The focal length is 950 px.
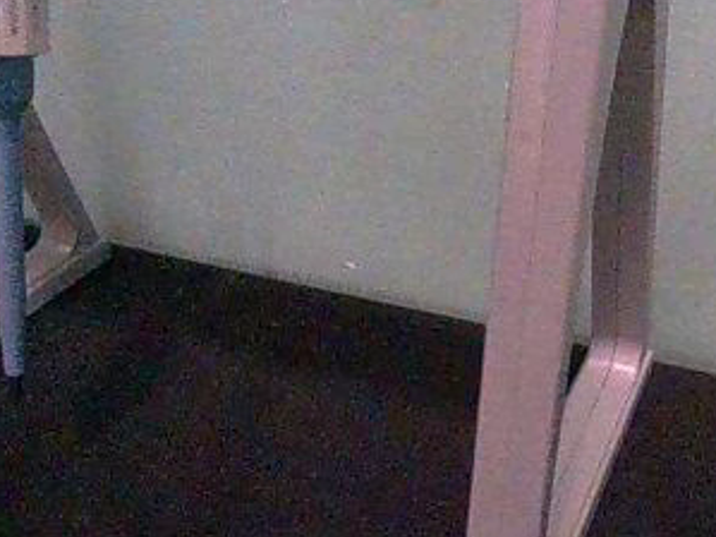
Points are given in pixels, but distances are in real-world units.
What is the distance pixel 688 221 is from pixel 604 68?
16.9 centimetres

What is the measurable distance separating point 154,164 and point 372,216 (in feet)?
0.384

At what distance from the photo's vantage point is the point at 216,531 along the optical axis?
0.335m

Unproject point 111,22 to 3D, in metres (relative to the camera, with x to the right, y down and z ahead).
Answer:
(-0.110, -0.111, 0.456)

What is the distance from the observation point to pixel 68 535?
0.339 metres

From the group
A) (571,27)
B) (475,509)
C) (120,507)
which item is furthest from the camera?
(120,507)

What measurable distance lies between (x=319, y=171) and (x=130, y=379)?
0.410 feet

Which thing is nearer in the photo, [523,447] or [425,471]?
[523,447]

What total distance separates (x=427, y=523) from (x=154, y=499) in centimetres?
10.1

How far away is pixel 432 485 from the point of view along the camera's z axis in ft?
1.128

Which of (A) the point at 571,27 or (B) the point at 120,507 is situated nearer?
(A) the point at 571,27

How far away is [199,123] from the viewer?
0.460m

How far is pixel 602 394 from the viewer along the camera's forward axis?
14.06 inches

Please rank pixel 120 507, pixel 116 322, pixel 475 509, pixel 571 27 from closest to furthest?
1. pixel 571 27
2. pixel 475 509
3. pixel 120 507
4. pixel 116 322

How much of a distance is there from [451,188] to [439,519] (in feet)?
0.497

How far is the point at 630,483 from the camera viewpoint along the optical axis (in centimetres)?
33.4

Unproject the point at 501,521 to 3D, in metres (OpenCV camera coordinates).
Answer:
(0.040, 0.071, 0.258)

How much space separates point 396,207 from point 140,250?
6.00 inches

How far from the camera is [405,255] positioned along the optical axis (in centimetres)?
44.4

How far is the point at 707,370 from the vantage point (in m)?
0.390

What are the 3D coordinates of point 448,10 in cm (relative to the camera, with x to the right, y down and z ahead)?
(3.7, -10.1, 37.8)

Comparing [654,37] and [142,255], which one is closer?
[654,37]

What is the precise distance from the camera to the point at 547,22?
21.3cm
